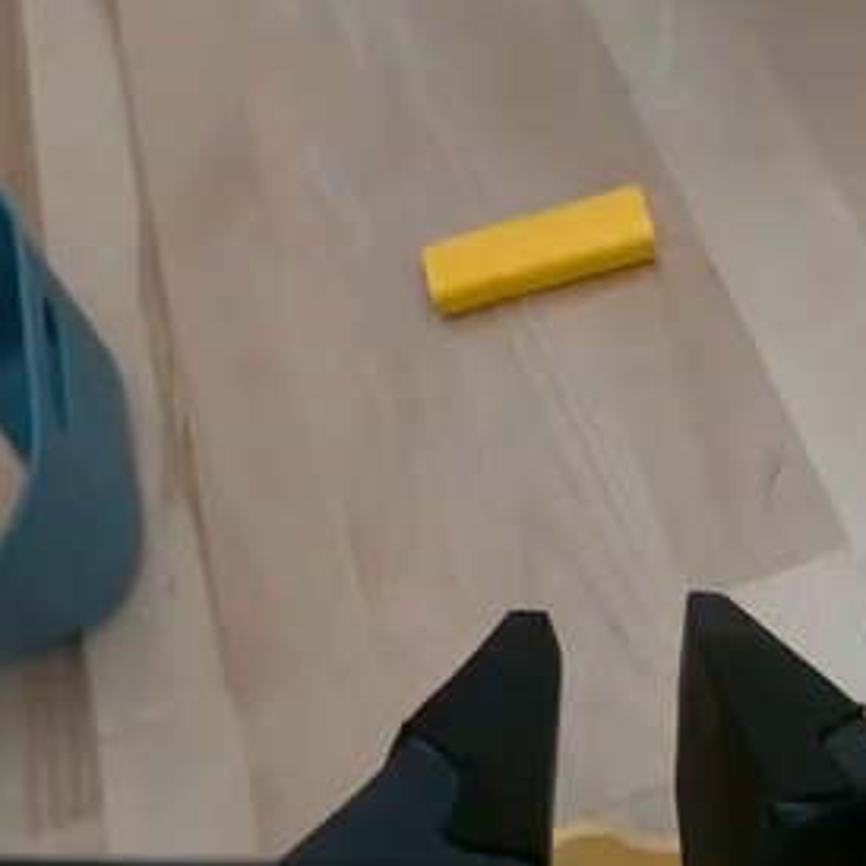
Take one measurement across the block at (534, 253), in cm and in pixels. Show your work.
Actual size ~ 7.5 cm
Edges: (426, 284), (648, 221)
Apparent size = sqrt((648 - 426)**2 + (284 - 221)**2) = 231 px
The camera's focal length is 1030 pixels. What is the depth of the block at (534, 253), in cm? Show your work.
Distance = focal length * actual size / apparent size = 1030 * 7.5 / 231 = 33.4 cm
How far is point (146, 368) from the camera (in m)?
0.373
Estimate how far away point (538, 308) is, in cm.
34.3
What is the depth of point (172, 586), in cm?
33.4
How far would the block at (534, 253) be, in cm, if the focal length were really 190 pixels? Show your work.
Distance = focal length * actual size / apparent size = 190 * 7.5 / 231 = 6.2 cm
